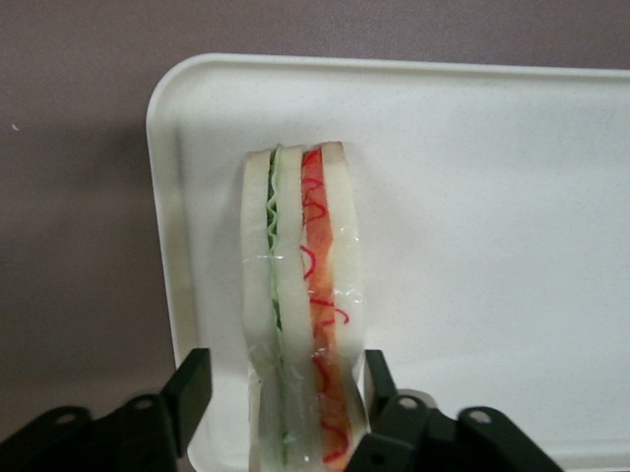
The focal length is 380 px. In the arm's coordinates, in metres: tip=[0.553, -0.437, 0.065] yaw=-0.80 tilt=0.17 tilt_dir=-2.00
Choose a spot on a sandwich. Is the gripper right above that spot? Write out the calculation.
Sandwich: pixel (300, 295)
Where the gripper would land: (289, 363)
Error right in the picture: about 0.005 m
Error up in the picture: about 0.038 m
Picture right, in the arm's axes = (cos(yaw), sin(yaw)) = (cos(-0.80), sin(-0.80)) = (0.697, -0.717)
Picture up, in the arm's axes = (-sin(yaw), cos(yaw)) = (0.717, 0.697)
Move = error right * picture right + error up * picture up = 0.005 * (0.697, -0.717) + 0.038 * (0.717, 0.697) = (0.031, 0.023) m
Goal = tip + move = (0.553, -0.437) + (0.031, 0.023) = (0.584, -0.414) m
Length of the move = sqrt(0.031^2 + 0.023^2) = 0.039 m
Lined up (within 0.02 m)? 0.039 >= 0.02, so no
